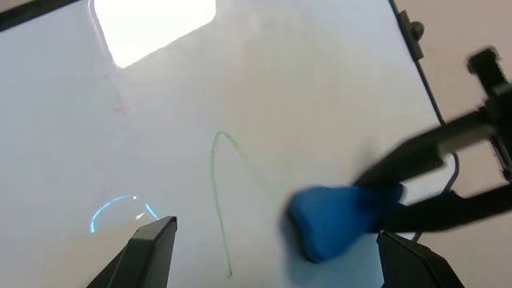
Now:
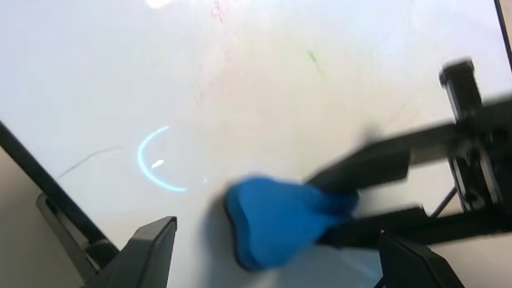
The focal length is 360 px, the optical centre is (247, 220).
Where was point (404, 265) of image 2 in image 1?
on the gripper
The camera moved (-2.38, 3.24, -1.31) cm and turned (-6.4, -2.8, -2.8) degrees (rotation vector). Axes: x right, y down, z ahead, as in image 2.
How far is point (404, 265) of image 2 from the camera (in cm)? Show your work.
Match in image 1: it moves with the camera, so can't triangulate
Depth ≈ 10.7 cm
